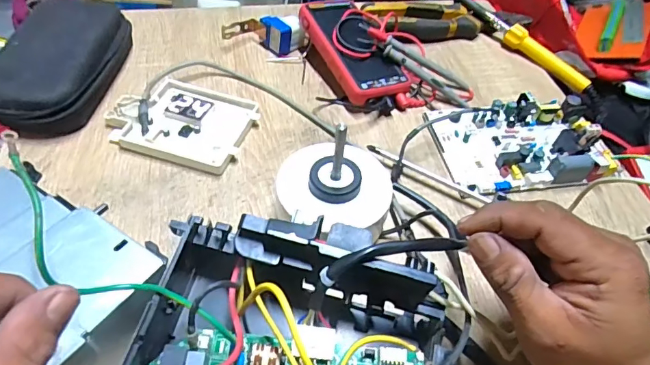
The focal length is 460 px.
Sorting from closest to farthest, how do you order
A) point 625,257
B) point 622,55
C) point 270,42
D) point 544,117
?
point 625,257 → point 544,117 → point 270,42 → point 622,55

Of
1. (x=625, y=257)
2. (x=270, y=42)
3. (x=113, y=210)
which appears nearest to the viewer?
(x=625, y=257)

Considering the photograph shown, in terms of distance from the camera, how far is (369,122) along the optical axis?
47.7 cm

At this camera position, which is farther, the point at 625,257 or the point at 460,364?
the point at 460,364

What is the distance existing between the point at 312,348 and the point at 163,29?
453 mm

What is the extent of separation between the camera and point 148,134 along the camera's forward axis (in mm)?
430

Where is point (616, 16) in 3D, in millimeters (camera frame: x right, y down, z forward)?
(599, -343, 937)

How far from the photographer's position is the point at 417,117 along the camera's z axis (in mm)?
484

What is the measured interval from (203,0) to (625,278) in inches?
39.61

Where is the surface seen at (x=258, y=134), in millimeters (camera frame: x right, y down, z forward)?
(-66, -47, 453)

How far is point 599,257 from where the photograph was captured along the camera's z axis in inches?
9.09

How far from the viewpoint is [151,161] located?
42.2 centimetres

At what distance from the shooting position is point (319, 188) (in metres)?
0.34

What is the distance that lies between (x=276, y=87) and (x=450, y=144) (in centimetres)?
19.7

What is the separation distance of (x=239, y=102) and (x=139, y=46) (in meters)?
0.17

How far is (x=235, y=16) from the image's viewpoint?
589mm

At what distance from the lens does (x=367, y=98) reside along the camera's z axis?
1.538ft

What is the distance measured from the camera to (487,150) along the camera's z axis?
17.85 inches

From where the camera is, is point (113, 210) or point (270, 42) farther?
point (270, 42)

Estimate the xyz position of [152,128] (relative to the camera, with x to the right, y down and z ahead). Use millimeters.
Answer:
(-165, -52, 436)

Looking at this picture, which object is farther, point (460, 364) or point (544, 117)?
point (544, 117)

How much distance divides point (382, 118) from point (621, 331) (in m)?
0.30

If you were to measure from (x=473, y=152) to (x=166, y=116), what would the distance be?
11.98 inches
